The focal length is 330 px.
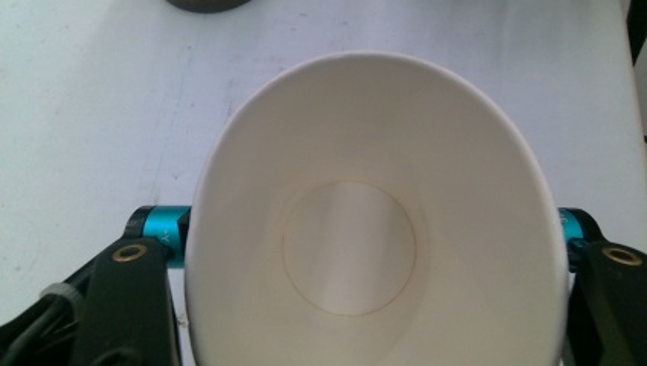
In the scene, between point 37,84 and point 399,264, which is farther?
point 37,84

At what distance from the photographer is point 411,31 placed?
238 millimetres

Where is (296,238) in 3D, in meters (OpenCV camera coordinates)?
(-0.009, 0.019, 0.116)

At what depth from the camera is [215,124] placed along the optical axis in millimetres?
226

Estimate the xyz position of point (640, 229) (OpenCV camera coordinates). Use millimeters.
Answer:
(180, 27, 187)

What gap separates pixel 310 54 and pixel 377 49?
4.9 cm

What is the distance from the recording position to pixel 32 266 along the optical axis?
0.20m

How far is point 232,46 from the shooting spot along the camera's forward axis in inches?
9.62

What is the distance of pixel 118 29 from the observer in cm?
25.7

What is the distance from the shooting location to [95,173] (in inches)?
8.70

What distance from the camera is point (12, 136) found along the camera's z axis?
0.23m

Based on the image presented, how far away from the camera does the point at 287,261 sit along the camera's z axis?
4.48 inches

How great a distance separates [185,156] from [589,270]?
0.705 ft

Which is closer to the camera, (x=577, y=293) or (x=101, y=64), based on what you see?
(x=577, y=293)

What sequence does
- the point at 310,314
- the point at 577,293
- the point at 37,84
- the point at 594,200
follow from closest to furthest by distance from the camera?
1. the point at 577,293
2. the point at 310,314
3. the point at 594,200
4. the point at 37,84

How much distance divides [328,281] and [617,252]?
0.08 metres

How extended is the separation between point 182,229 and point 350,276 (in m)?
0.06

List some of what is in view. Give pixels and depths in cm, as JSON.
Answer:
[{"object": "cup", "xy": [366, 229], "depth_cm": 11.8}]
